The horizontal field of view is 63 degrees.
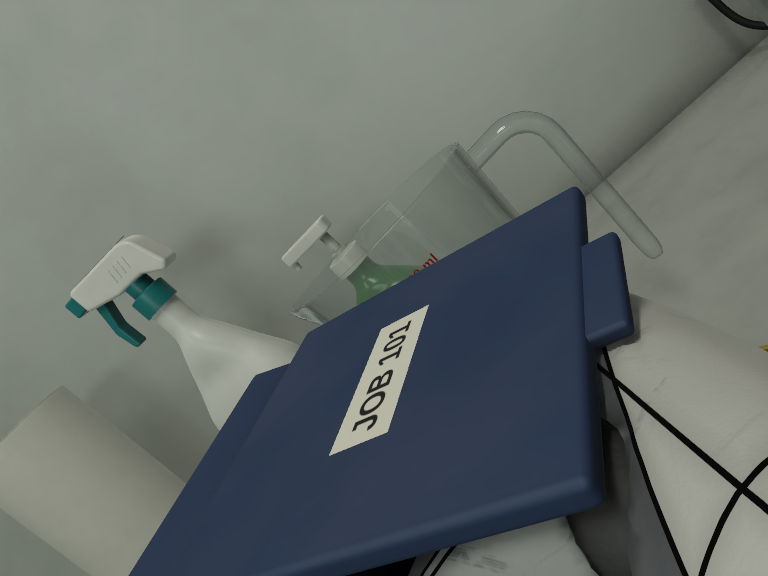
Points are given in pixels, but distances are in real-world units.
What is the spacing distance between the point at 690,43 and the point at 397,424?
0.548m

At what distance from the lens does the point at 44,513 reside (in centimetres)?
53.9

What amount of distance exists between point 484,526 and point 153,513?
563 mm

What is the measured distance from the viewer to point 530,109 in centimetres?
56.3

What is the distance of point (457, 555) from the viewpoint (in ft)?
0.281

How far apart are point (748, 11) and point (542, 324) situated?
0.553m

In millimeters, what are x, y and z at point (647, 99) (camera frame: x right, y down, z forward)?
(231, -165, 551)

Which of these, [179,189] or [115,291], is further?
[179,189]

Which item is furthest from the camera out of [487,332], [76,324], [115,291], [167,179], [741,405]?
[76,324]

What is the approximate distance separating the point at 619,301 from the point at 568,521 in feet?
0.113

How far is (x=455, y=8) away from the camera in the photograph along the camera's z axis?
54.0 cm

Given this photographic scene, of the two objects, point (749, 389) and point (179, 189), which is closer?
point (749, 389)

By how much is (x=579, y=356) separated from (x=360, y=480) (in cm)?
4.0

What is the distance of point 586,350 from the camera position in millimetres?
92

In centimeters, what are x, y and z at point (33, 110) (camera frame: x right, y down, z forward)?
(-33.7, -17.0, 60.3)

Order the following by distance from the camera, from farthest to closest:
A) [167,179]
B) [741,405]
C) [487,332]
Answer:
1. [167,179]
2. [487,332]
3. [741,405]

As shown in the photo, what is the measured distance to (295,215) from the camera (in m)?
0.616

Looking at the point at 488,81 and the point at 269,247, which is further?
the point at 269,247

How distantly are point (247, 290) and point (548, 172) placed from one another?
1.048 ft

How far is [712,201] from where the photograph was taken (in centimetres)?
39.0

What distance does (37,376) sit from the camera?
0.707 metres

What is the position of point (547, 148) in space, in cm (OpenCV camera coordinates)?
(14.9, -12.7, 57.3)

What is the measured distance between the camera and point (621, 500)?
3.02 inches
